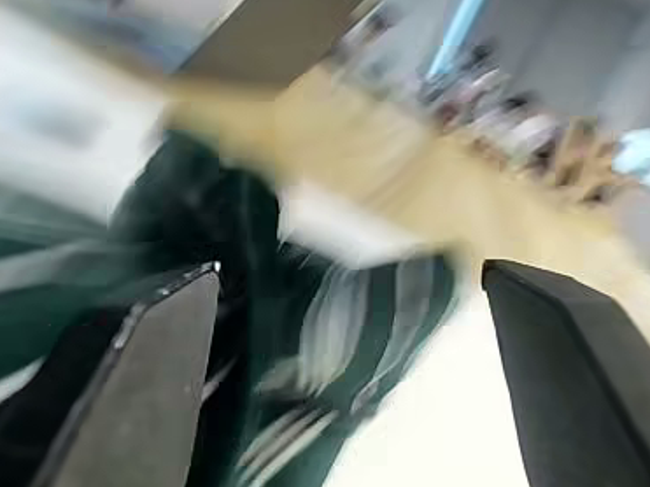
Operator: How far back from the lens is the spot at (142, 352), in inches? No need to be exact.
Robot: I'd say 3in.
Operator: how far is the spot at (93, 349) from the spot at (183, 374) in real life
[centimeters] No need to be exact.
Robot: I get 2cm.
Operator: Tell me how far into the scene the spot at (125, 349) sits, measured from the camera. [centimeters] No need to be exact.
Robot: It's about 7cm away.
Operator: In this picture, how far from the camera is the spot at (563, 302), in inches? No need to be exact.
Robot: The camera is 3in from the spot at (563, 302).
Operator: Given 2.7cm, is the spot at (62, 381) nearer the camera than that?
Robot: No
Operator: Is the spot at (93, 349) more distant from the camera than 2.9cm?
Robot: Yes
